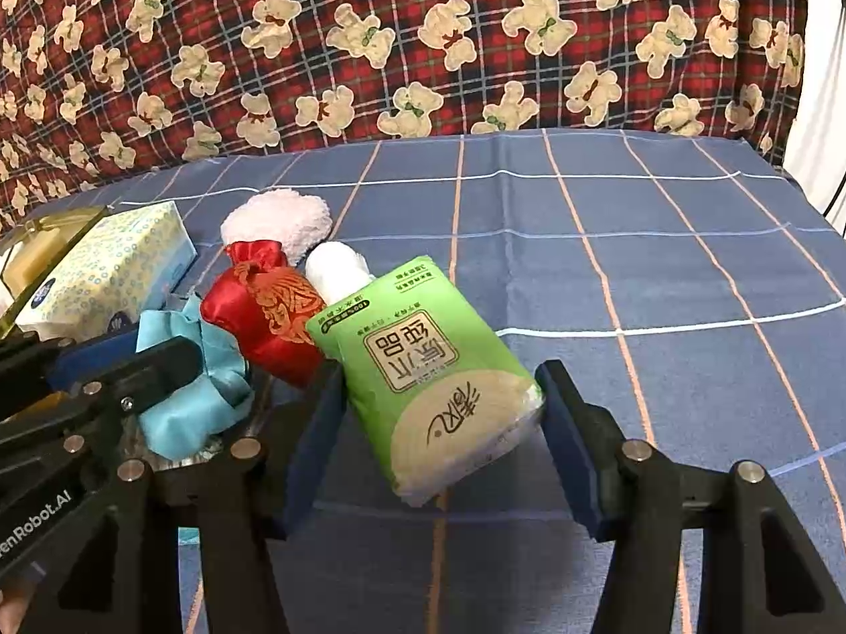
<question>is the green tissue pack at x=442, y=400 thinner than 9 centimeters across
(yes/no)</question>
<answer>Yes.</answer>
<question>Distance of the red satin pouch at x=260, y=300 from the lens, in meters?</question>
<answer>I'd estimate 0.162 meters.</answer>
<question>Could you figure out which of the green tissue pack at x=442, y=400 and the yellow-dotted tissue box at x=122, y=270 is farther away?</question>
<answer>My answer is the yellow-dotted tissue box.</answer>
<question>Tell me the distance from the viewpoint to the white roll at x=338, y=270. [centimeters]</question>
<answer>It's roughly 20.8 centimeters from the lens.</answer>
